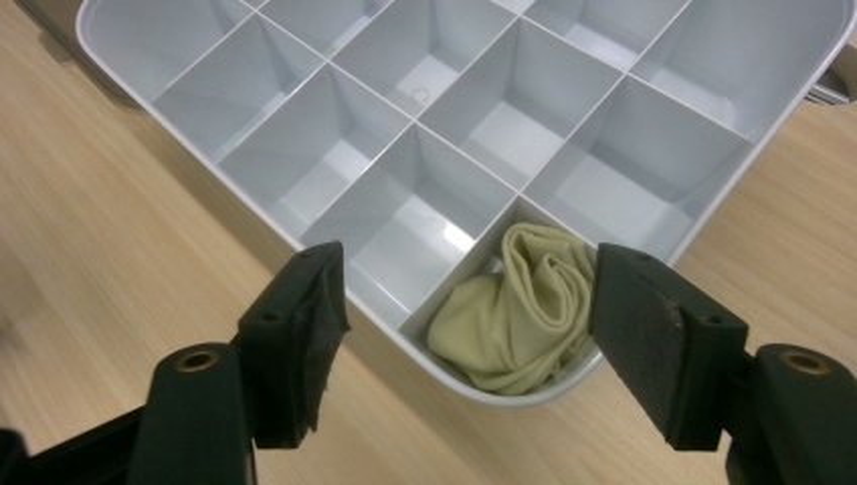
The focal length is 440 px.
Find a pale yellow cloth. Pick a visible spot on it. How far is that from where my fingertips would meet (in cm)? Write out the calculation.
Where the fingertips would meet: pixel (462, 268), depth ~ 11.2 cm
Pale yellow cloth: pixel (508, 330), depth ~ 18.6 cm
Ahead = object depth - fingertip depth = 18.6 - 11.2 = 7.4 cm
Right of the fingertips ~ 2.5 cm
Down from the fingertips ~ 3.1 cm
Total distance = sqrt(ahead**2 + right**2 + down**2) = sqrt(7.4**2 + 2.5**2 + 3.1**2) = 8.4 cm
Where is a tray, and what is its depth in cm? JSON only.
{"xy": [409, 124], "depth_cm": 20.7}
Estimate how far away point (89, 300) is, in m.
0.261
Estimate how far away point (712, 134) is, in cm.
19.1
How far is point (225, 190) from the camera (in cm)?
27.6
